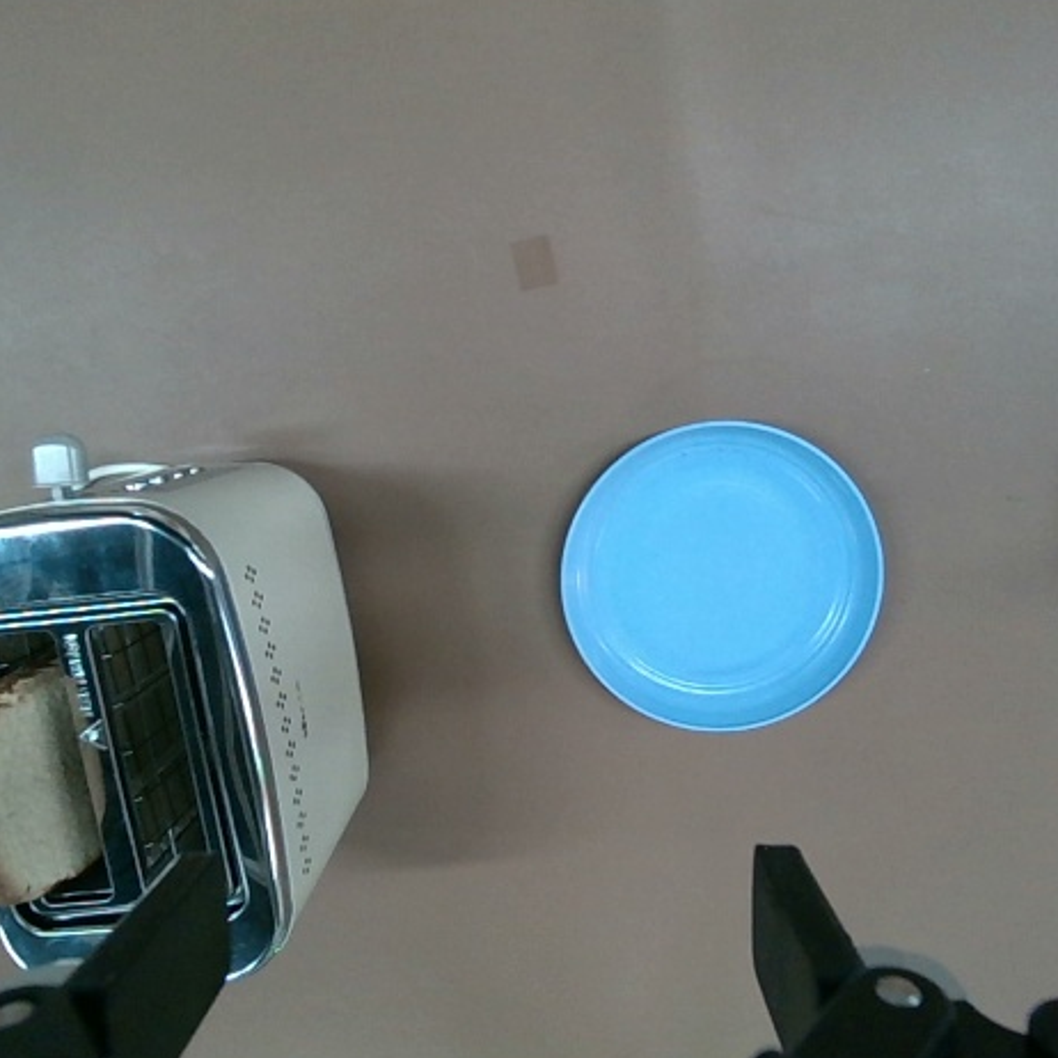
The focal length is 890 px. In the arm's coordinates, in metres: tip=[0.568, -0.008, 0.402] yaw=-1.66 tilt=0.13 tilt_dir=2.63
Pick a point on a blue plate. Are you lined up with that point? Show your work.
Blue plate: at (720, 566)
Spot straight below the gripper: (571, 492)
Error right in the image ≈ 0.094 m
Error up in the image ≈ -0.048 m
Image right, in the arm's axes = (cos(yaw), sin(yaw)) = (cos(-1.66), sin(-1.66)) = (-0.089, -0.996)
Image up, in the arm's axes = (-sin(yaw), cos(yaw)) = (0.996, -0.089)
Move = error right · image right + error up · image up = 0.094 · (-0.089, -0.996) + (-0.048) · (0.996, -0.089) = (-0.056, -0.089) m
Target = tip + move = (0.568, -0.008) + (-0.056, -0.089) = (0.512, -0.097) m
Distance to move = √((-0.056)² + (-0.089)²) = 0.105 m
Lined up (within 0.02 m)? 0.105 ≥ 0.02, so no
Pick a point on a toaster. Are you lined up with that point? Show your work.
Toaster: at (175, 587)
Spot straight below the gripper: (571, 492)
Error right in the image ≈ -0.173 m
Error up in the image ≈ -0.010 m
Image right, in the arm's axes = (cos(yaw), sin(yaw)) = (cos(-1.66), sin(-1.66)) = (-0.089, -0.996)
Image up, in the arm's axes = (-sin(yaw), cos(yaw)) = (0.996, -0.089)
Move = error right · image right + error up · image up = -0.173 · (-0.089, -0.996) + (-0.010) · (0.996, -0.089) = (0.005, 0.173) m
Target = tip + move = (0.568, -0.008) + (0.005, 0.173) = (0.573, 0.165) m
Distance to move = √(0.005² + 0.173²) = 0.173 m
Lined up (within 0.02 m)? 0.173 ≥ 0.02, so no
